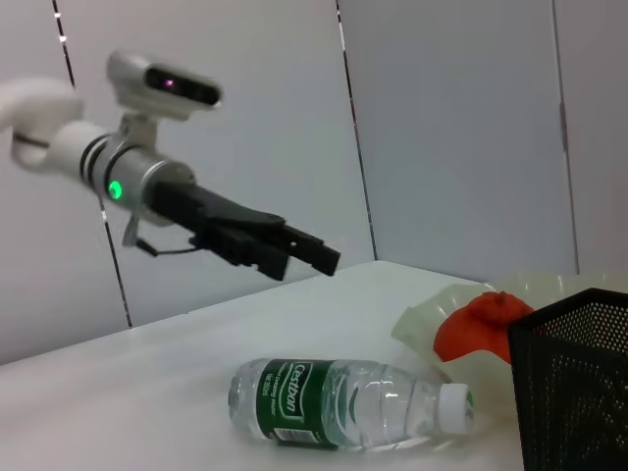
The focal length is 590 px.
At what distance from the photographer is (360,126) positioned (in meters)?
0.93

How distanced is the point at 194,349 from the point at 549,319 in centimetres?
45.9

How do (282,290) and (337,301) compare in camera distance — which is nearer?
(337,301)

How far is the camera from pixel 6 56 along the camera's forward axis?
73.5cm

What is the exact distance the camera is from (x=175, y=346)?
2.352ft

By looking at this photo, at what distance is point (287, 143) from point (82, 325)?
0.39 meters

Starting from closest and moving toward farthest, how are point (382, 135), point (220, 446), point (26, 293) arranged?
point (220, 446) < point (26, 293) < point (382, 135)

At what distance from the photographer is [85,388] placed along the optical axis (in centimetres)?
63.1

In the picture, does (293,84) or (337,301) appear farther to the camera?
(293,84)

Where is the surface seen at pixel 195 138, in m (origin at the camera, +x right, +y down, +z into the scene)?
(-0.177, -0.140, 0.845)

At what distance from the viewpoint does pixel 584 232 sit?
608mm

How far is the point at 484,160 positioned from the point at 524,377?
1.429 ft

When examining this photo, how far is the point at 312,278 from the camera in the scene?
3.076 ft

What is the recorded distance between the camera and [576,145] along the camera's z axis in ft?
1.94

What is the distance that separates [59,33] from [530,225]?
0.62m

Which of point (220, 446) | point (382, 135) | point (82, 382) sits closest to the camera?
point (220, 446)

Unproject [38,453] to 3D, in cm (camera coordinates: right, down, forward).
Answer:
(-23.5, 18.1, 50.0)

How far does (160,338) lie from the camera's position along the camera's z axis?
0.76 metres

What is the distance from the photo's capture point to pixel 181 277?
0.87m

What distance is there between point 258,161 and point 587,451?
2.199 ft

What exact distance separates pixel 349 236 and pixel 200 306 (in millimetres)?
261

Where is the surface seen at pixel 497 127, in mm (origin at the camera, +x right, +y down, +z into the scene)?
(201, -125, 677)

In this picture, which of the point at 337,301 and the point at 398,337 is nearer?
the point at 398,337
